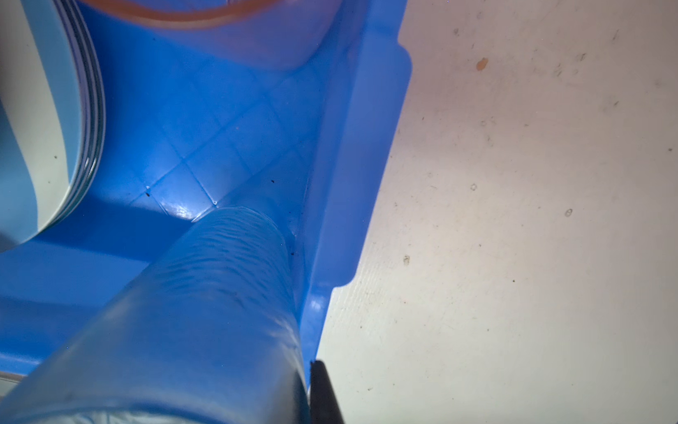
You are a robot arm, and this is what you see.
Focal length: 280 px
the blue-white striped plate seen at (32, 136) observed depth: 13.5 centimetres
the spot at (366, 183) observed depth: 11.0 centimetres
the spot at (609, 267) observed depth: 25.1 centimetres
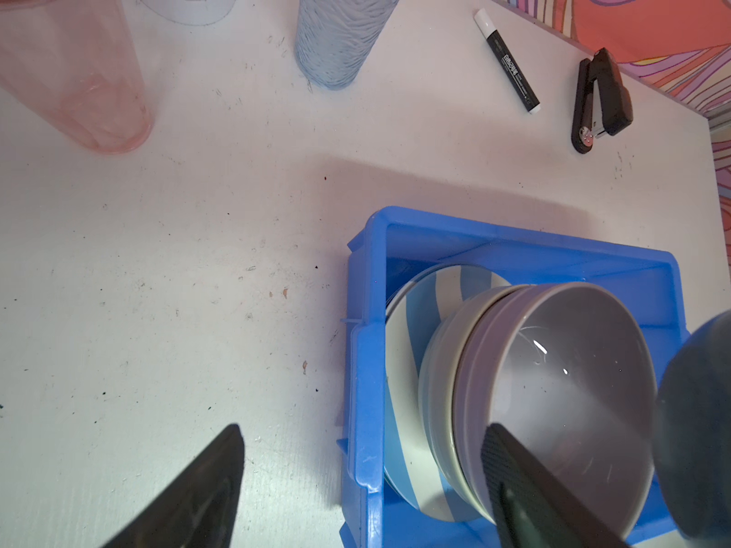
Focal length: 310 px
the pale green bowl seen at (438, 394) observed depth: 19.6 centimetres
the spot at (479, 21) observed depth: 39.8 centimetres
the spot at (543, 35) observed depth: 45.6 centimetres
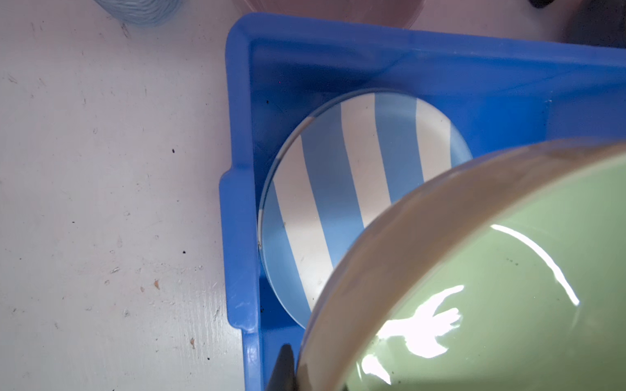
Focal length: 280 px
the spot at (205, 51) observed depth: 22.9 centimetres
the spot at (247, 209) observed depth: 15.8 centimetres
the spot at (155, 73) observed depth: 22.1 centimetres
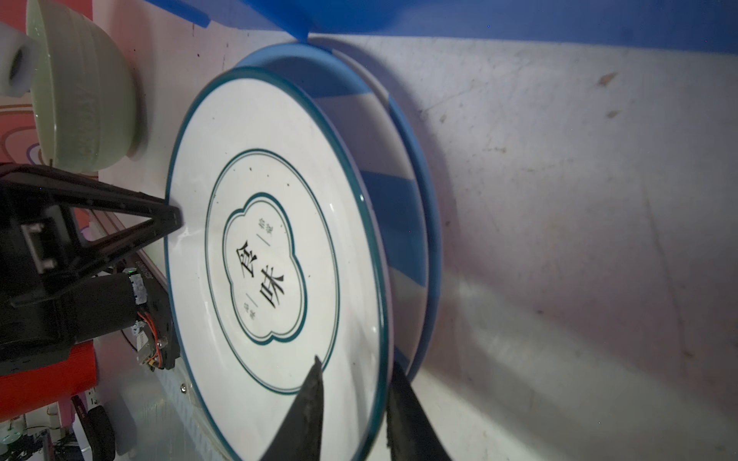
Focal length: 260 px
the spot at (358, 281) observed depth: 9.8 centimetres
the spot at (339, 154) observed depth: 8.8 centimetres
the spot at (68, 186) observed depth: 15.6 centimetres
